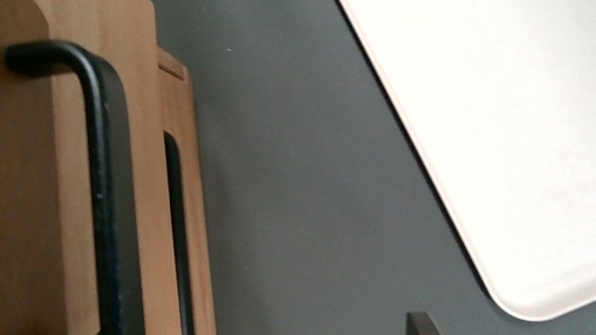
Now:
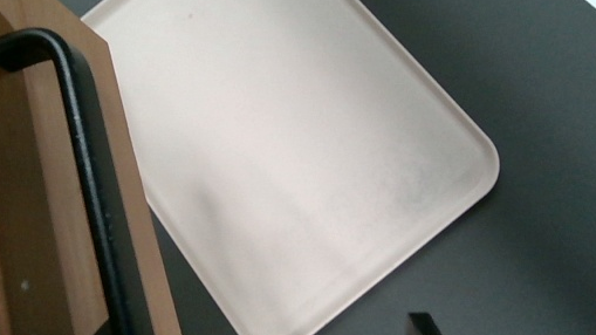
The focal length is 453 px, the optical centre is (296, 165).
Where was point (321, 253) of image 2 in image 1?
[593, 225]
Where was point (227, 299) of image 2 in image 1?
[475, 250]
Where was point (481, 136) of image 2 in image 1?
out of view
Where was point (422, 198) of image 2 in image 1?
out of view
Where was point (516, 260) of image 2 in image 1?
out of view
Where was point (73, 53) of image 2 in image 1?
moved
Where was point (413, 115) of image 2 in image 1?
out of view
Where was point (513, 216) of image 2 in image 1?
out of view
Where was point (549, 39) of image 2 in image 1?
out of view
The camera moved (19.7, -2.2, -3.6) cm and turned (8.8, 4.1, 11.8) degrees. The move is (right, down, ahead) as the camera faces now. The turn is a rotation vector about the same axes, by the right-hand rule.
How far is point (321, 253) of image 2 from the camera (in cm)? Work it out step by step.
In image 1: (593, 225)
Lens distortion: small
Without the rotation = (593, 225) rotated by (-8.8, -4.1, -11.8) degrees = (567, 235)
Disparity in x = 567 - 321 = 246 px
Pixels from centre = 567 - 296 = 271 px
Depth = (focal length * move right - pixels from centre * move ahead) / disparity = (453 * 19.7 - 271 * (-3.6)) / 246 = (8924.1 - (-975.6)) / 246 = 9899.7 / 246 = 40.2 cm
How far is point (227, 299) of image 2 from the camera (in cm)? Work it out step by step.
In image 1: (475, 250)
Lens distortion: small
Without the rotation = (475, 250) rotated by (-8.8, -4.1, -11.8) degrees = (465, 285)
Disparity in x = 465 - 227 = 238 px
Pixels from centre = 465 - 296 = 169 px
Depth = (focal length * move right - pixels from centre * move ahead) / disparity = (453 * 19.7 - 169 * (-3.6)) / 238 = (8924.1 - (-608.4)) / 238 = 9532.5 / 238 = 40.1 cm
